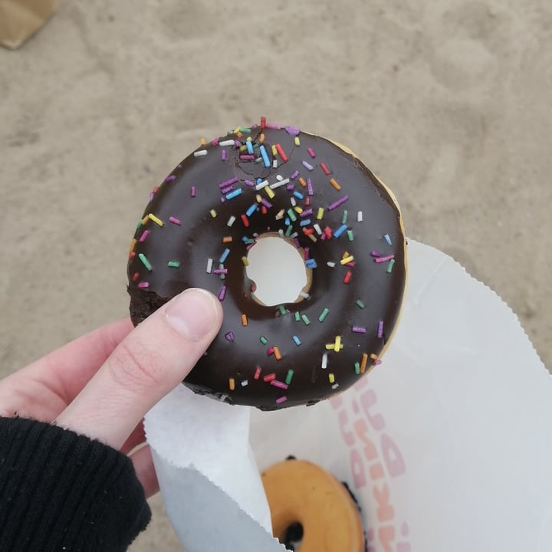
1. Measure the glazed donut ring at <302, 218> to pixel <309, 254>, straight line.
1.4 cm.
2. Would you say the glazed donut ring at <302, 218> lies more than 20 cm from where the camera is?
A) Yes
B) No
A
3. Is pixel <169, 236> more in the foreground than pixel <449, 344>?
A) No
B) Yes
B
4. Distance of pixel <215, 184> from camera < 20 cm?
A) Yes
B) No
B
5. Need depth of pixel <309, 254> from the camera.
A) 17.1 cm
B) 9.2 cm
C) 59.5 cm
D) 31.9 cm
D
